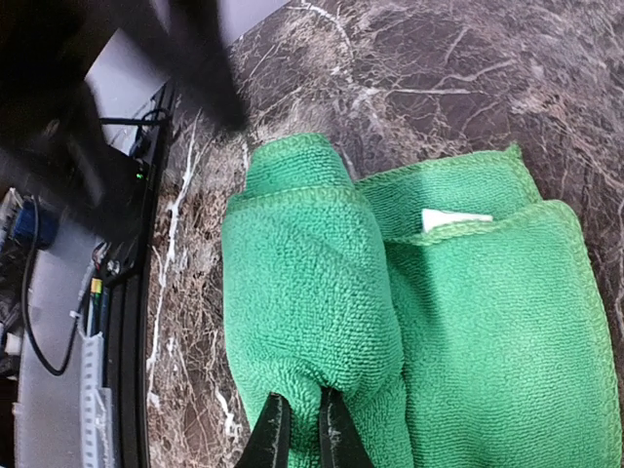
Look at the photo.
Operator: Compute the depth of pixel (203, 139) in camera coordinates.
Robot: 28.1 centimetres, roughly.
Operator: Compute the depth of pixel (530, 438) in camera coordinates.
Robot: 7.7 centimetres, roughly.
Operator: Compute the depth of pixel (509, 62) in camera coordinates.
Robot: 13.7 centimetres, roughly.
